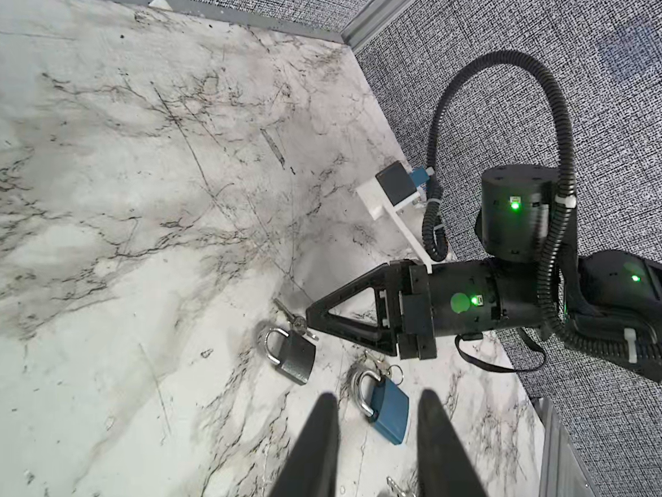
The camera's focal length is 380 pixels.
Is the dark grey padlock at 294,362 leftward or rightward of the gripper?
left
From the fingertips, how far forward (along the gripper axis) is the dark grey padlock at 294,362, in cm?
15.7
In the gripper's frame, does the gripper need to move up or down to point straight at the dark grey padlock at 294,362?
down
